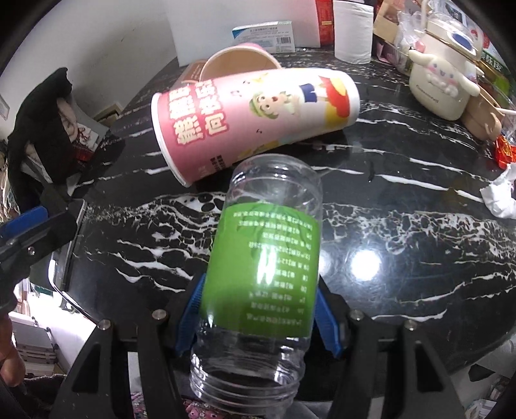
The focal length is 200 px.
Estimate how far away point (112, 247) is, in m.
0.176
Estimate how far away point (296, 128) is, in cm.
13.4
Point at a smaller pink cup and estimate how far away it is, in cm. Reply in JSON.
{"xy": [248, 57], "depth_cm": 14.3}
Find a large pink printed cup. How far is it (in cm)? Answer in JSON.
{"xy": [213, 124], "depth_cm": 11.6}
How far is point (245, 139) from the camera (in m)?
0.128
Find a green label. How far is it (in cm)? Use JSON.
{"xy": [260, 287], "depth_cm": 7.6}
